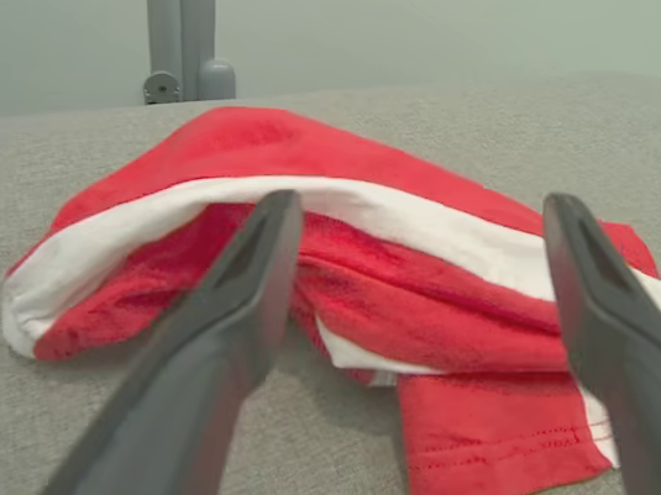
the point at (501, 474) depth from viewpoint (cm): 19.5
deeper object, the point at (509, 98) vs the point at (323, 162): point at (509, 98)
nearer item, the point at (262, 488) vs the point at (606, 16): point at (262, 488)
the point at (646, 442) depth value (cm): 6.8
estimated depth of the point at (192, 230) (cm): 19.8
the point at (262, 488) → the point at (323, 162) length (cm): 10.9
